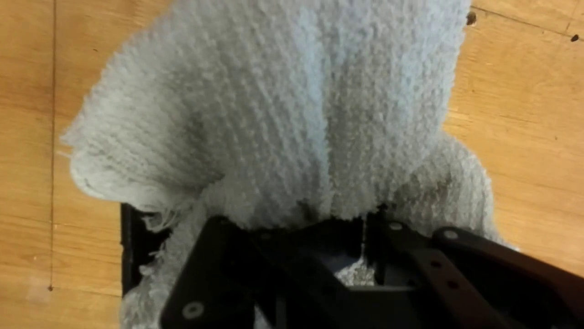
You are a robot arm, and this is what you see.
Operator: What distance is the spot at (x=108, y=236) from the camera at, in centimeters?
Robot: Roughly 28.4 cm.
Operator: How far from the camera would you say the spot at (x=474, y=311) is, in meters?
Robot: I'd estimate 0.076 m.
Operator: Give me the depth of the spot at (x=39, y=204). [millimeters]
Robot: Around 272 mm.
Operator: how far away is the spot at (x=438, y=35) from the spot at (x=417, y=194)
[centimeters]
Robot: Roughly 5.8 cm in a straight line.
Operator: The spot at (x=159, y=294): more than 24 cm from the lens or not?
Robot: nope
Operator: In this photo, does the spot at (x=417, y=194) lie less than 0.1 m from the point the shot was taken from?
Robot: nope
